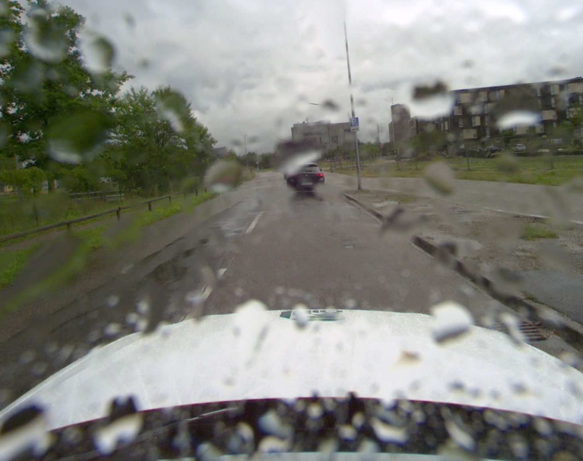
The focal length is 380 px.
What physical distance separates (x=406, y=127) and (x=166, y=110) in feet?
71.6

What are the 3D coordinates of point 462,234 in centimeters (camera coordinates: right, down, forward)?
(308, 7, 692)

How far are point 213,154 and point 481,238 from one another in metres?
41.0

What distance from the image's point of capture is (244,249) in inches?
271

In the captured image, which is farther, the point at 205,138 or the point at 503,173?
the point at 205,138

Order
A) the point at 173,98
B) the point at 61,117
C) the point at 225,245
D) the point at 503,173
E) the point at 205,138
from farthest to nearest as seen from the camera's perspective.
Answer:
the point at 205,138 → the point at 173,98 → the point at 61,117 → the point at 503,173 → the point at 225,245

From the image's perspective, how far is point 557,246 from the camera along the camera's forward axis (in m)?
5.50

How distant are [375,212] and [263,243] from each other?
15.0 feet

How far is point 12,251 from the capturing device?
25.5 feet

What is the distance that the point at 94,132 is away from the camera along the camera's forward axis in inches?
863

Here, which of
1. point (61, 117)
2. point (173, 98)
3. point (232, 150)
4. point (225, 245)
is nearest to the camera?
point (225, 245)

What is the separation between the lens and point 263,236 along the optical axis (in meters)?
8.01

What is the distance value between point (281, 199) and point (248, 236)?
931cm

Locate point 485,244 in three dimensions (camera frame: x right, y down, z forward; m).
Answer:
(3.04, 0.21, 6.01)

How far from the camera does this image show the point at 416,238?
727 cm

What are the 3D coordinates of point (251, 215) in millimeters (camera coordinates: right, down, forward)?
(-1118, -452, 11159)

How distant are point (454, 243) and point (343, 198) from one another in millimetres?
8938

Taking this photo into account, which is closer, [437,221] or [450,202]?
[437,221]

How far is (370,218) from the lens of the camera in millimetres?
9714

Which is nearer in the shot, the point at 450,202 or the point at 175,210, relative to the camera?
the point at 450,202

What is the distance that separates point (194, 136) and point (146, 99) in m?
5.30

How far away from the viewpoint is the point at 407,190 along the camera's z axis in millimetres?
14476

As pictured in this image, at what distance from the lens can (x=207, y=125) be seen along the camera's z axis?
42.3 m
